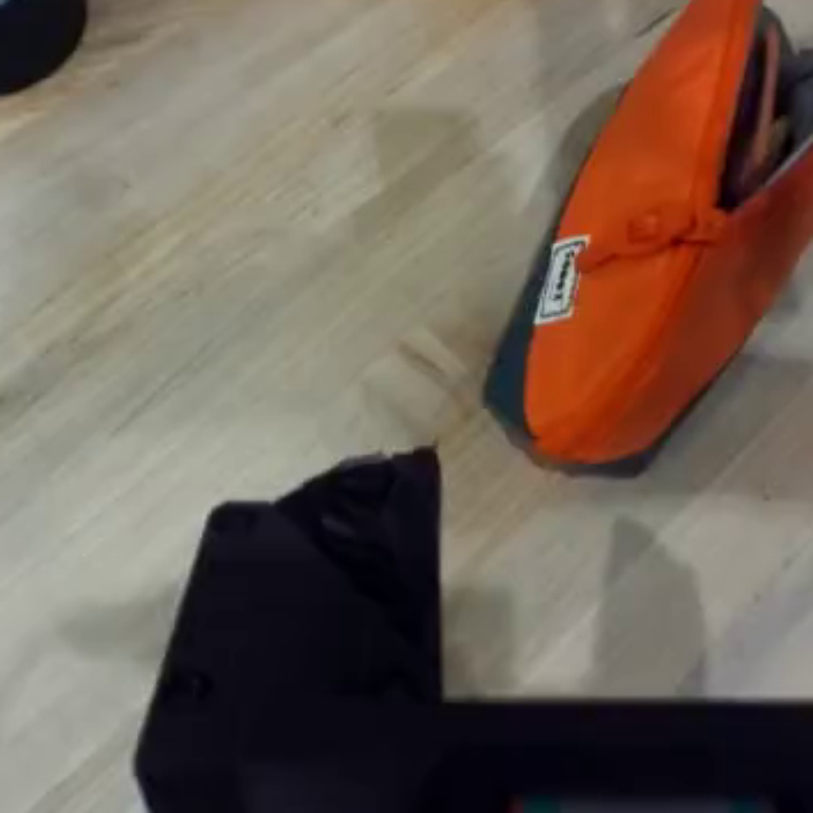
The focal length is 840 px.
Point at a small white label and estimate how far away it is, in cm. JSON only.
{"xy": [554, 308], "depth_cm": 33.3}
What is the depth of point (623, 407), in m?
0.299
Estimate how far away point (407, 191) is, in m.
0.386
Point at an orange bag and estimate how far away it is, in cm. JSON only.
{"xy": [722, 157], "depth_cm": 30.2}
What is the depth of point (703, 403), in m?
0.378
